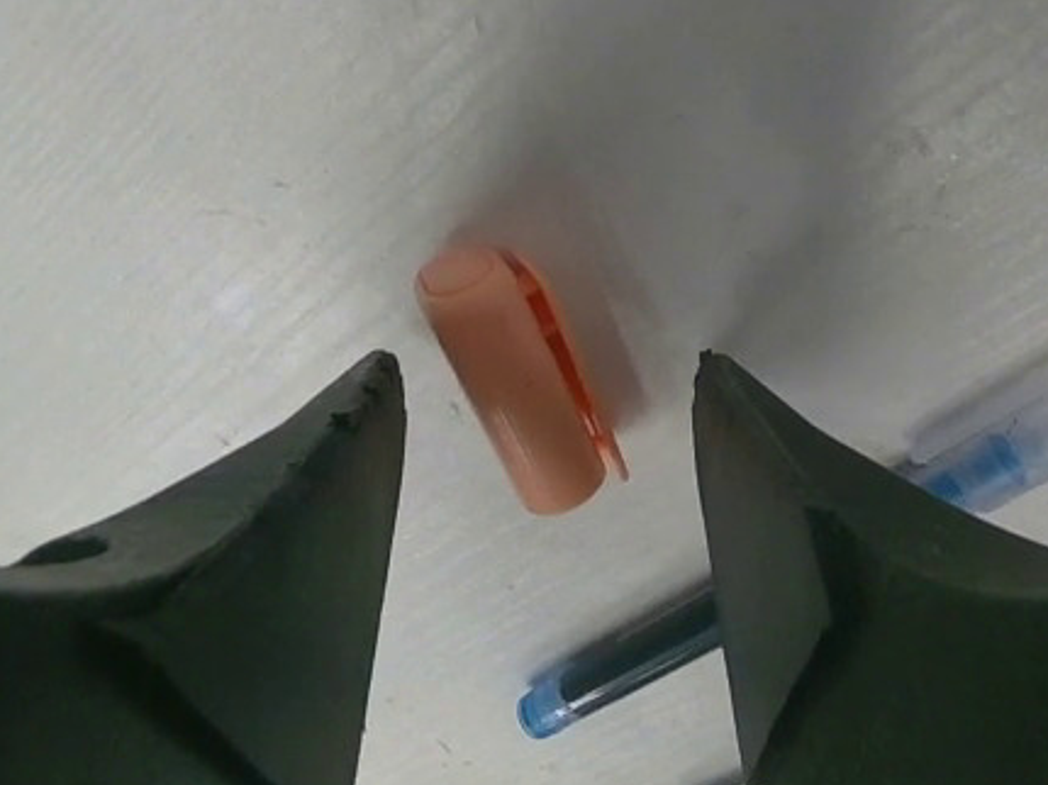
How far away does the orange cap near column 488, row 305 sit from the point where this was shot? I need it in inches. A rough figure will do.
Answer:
Approx. 5 in
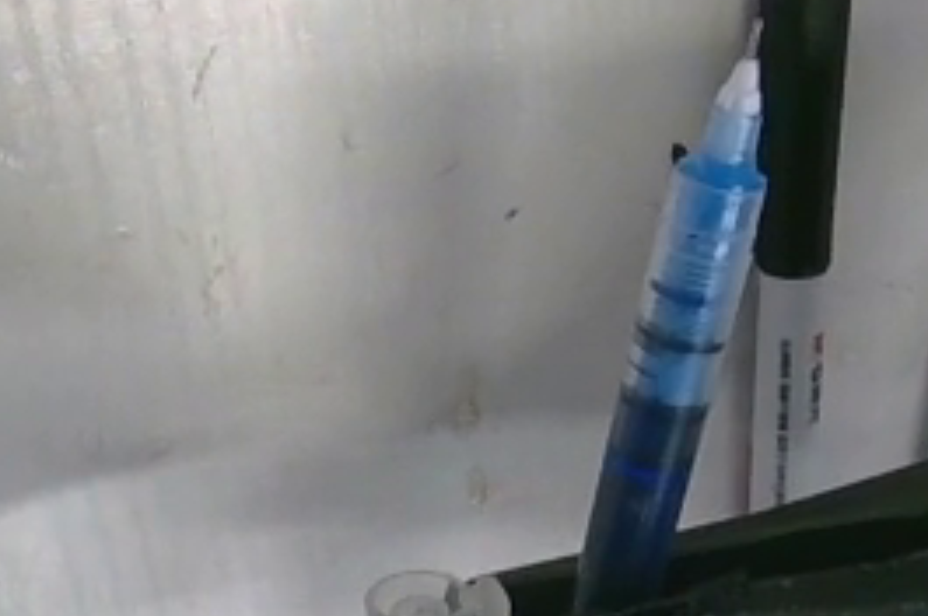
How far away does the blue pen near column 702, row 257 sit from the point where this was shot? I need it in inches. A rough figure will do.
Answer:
Approx. 5 in
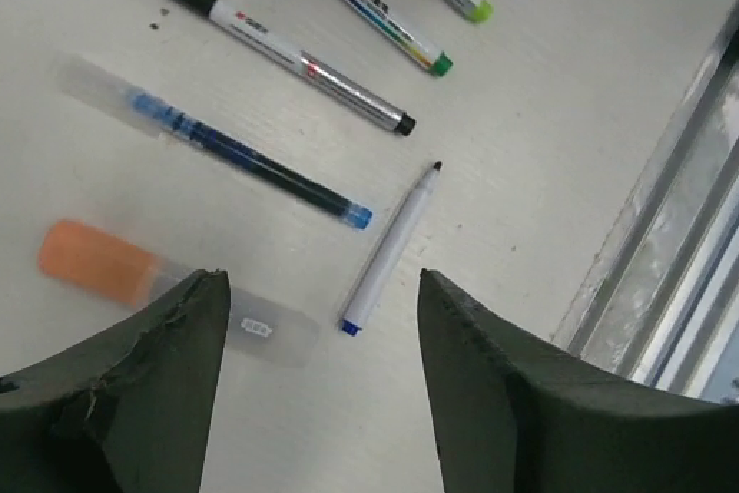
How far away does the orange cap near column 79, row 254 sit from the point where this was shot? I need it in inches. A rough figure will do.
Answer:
Approx. 9 in
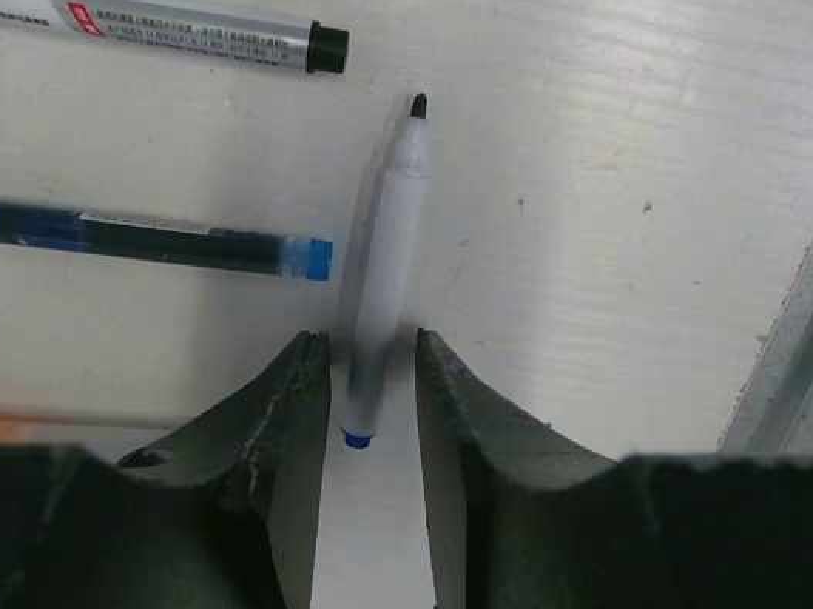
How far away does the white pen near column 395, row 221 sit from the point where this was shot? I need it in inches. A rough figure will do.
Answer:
Approx. 5 in
